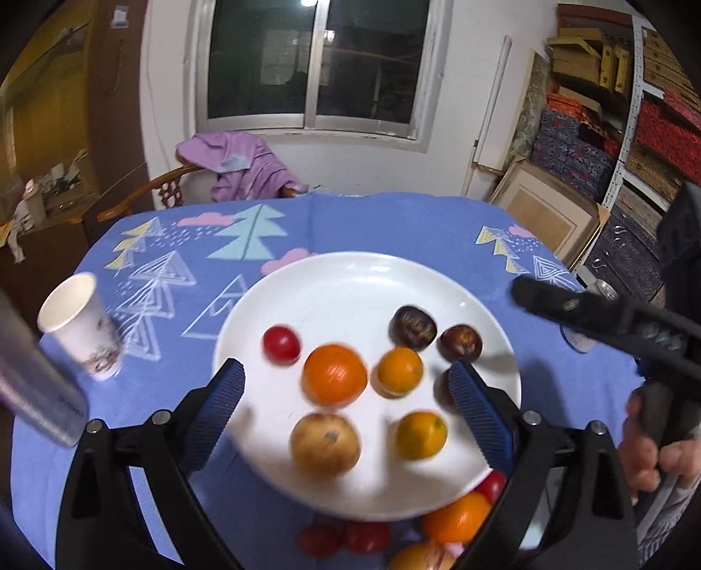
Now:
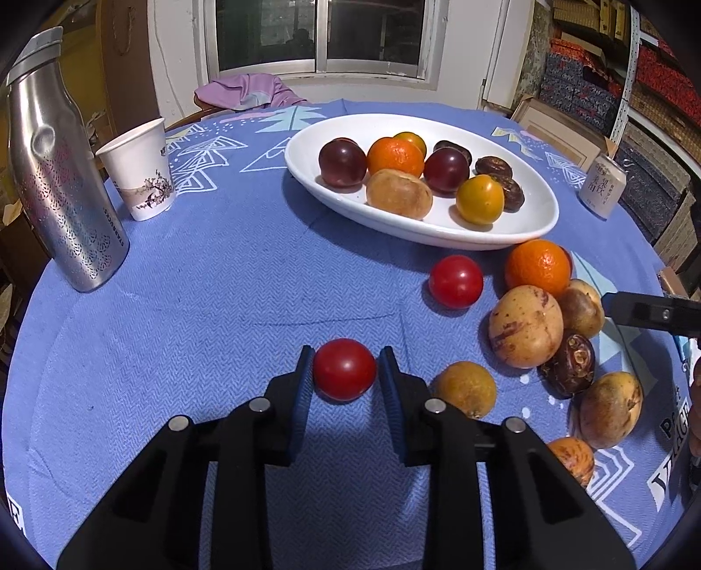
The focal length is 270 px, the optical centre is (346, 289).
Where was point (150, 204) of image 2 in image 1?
[99, 371]
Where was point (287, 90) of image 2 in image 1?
[269, 153]
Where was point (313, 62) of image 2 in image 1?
[302, 117]
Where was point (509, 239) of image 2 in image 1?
[428, 511]
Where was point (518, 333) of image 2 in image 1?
out of view
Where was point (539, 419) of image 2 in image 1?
out of view
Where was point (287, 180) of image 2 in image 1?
hidden
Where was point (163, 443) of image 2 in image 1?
on the gripper
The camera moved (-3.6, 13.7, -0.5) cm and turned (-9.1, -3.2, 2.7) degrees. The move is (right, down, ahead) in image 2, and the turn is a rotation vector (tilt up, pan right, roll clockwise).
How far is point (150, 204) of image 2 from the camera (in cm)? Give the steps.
Same point in image 1: (99, 371)
Lens distortion: too large to triangulate
Depth by eye ≈ 19.1 cm
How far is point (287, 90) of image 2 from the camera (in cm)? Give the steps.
Same point in image 1: (269, 153)
Lens distortion: too large to triangulate
Depth by eye ≈ 77.7 cm
